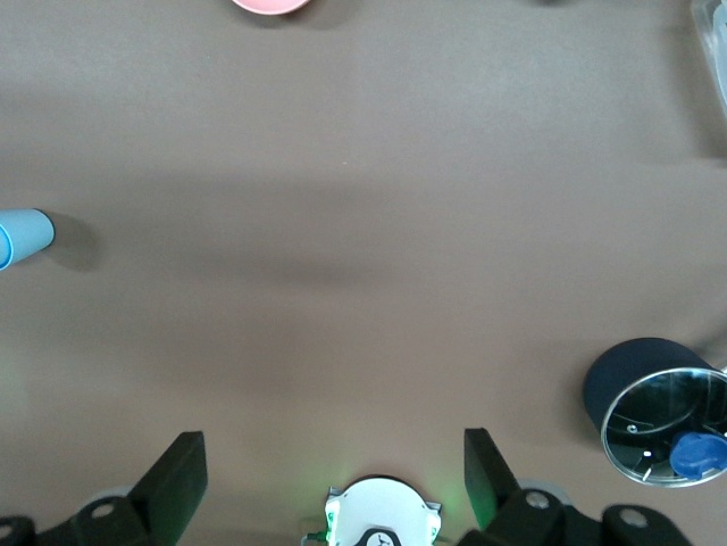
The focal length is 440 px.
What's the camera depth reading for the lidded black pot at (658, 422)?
about 58.9 centimetres

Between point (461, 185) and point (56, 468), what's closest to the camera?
point (461, 185)

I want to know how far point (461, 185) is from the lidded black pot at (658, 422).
about 41.8 centimetres

